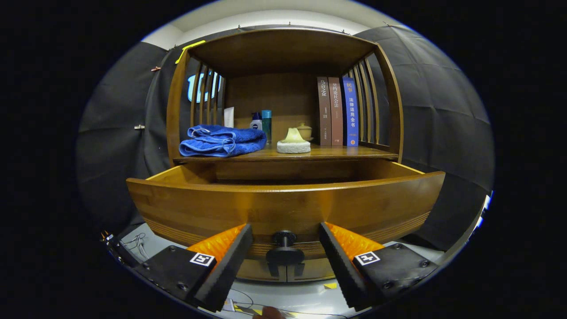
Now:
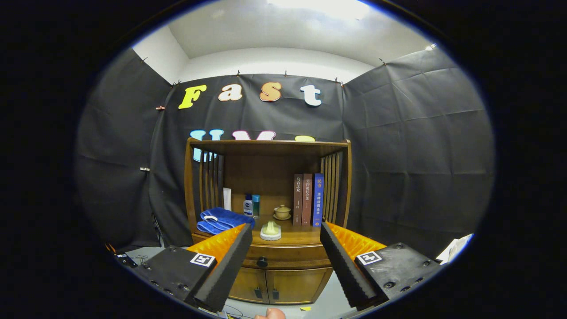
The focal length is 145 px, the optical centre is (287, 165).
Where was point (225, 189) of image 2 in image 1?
[226, 110]
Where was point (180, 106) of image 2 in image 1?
[177, 61]
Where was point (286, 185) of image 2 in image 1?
[305, 104]
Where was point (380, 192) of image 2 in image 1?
[407, 128]
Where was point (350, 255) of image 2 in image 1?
on the gripper
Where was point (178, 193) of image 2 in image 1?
hidden
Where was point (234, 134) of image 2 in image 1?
hidden
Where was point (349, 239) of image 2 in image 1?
on the gripper
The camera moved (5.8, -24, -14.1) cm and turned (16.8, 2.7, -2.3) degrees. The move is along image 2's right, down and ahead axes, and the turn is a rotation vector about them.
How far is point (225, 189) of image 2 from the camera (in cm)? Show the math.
Same point in image 1: (226, 110)
Lens distortion: too large to triangulate
Estimated depth ≈ 67.4 cm
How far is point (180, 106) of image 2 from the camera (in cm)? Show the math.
Same point in image 1: (177, 61)
Lens distortion: too large to triangulate
Estimated depth ≈ 104.1 cm
